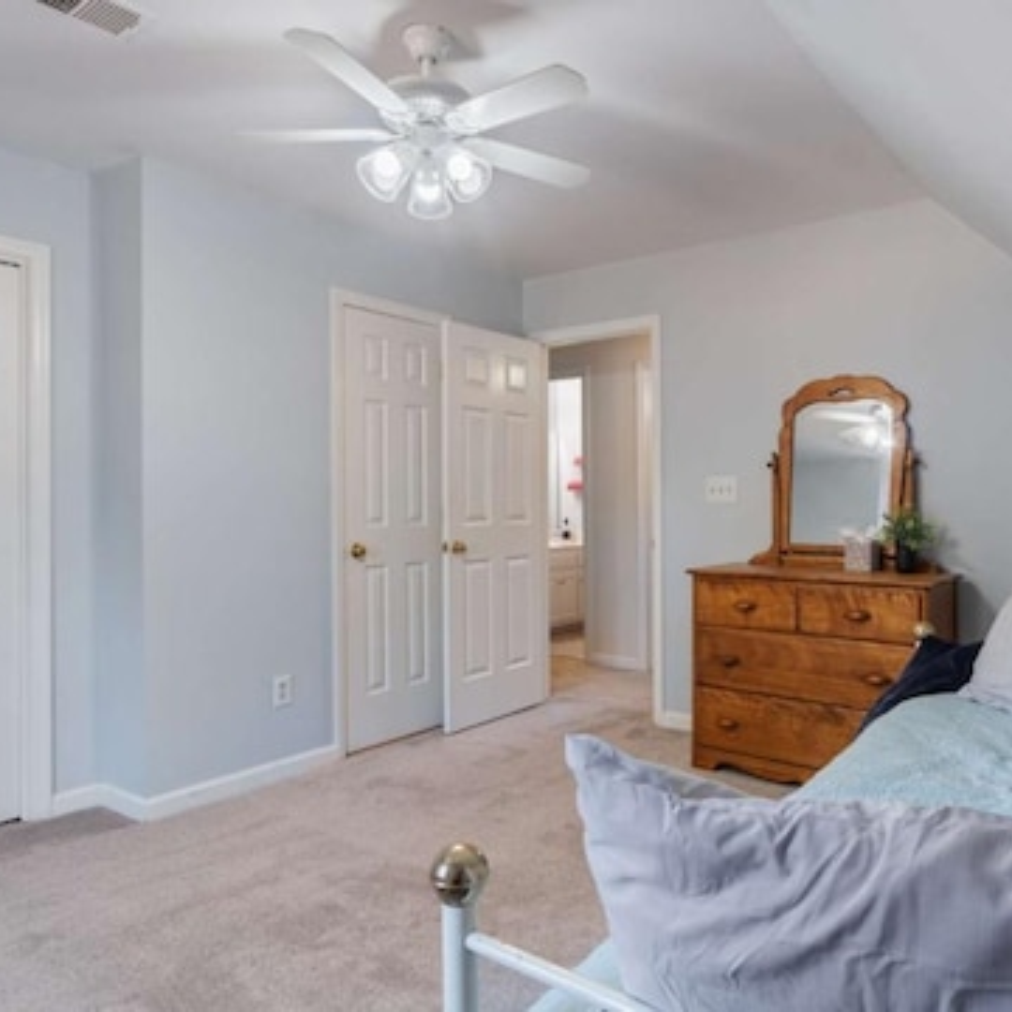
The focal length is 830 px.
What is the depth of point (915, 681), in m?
2.35
